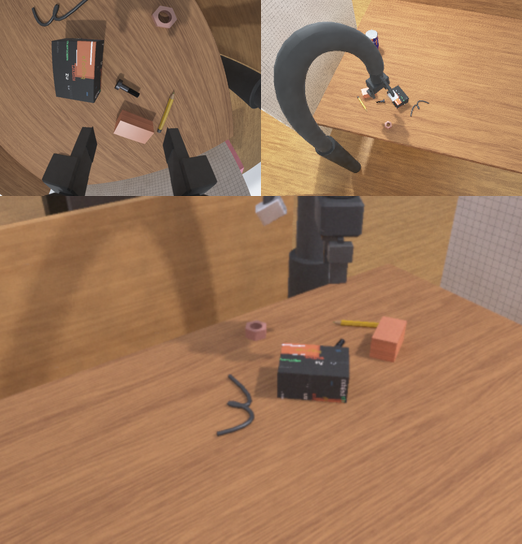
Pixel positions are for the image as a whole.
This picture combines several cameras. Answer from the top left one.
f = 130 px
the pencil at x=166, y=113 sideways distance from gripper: 7.0 centimetres right.
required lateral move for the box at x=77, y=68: Left.
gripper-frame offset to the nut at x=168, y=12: 5.6 centimetres right, 11.9 centimetres up and 11.6 centimetres forward.
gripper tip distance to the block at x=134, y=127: 12.2 centimetres.
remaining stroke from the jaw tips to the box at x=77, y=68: 8.9 centimetres.
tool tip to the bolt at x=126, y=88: 11.8 centimetres.
